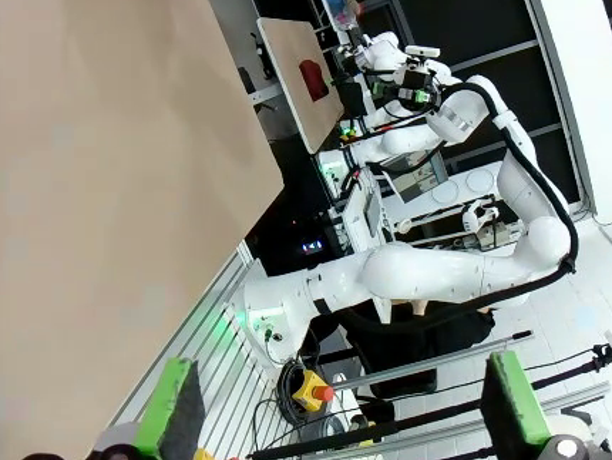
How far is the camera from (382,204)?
10.331ft

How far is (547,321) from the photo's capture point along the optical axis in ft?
12.81

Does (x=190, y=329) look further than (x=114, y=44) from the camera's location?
Yes

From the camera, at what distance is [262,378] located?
3.741 ft

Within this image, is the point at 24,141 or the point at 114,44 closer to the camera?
the point at 24,141

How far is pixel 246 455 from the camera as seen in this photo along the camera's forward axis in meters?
0.96

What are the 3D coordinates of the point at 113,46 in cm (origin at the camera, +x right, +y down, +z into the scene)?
(-29.0, -26.9, 69.9)

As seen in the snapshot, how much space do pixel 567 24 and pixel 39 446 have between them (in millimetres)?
4849

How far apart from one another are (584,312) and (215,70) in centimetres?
376.8

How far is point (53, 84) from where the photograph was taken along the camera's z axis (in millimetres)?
553

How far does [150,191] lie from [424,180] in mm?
2987

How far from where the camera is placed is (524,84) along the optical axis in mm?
4593

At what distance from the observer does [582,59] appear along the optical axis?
159.92 inches

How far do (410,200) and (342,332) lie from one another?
3.978ft

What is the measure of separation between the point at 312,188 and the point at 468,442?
6.309ft

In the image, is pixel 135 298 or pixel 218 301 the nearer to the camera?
pixel 135 298

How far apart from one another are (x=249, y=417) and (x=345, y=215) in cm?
134.6

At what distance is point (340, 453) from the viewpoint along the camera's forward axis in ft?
3.73

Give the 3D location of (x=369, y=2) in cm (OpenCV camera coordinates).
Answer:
(57.4, -215.8, 454.1)

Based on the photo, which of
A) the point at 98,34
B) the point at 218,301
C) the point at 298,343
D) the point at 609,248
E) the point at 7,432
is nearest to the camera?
the point at 7,432

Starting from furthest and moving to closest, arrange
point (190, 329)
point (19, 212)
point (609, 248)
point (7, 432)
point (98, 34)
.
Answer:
point (609, 248)
point (190, 329)
point (98, 34)
point (19, 212)
point (7, 432)

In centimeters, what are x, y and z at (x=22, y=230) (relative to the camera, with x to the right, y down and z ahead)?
(-28.2, 0.1, 46.0)

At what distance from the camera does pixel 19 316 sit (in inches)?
16.73
